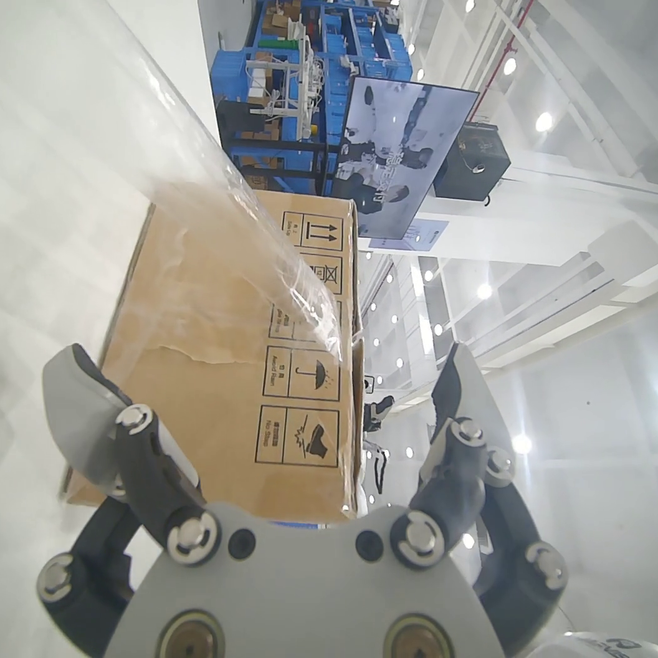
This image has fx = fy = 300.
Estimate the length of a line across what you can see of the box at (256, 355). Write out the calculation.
Actual size ≈ 16.5 cm
Endpoints: (105, 351), (362, 359)
Size in pixels = √((362 - 105)² + (359 - 351)²) = 257 px
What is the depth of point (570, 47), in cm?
306.8
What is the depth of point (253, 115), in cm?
209.0
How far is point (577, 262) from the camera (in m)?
3.85
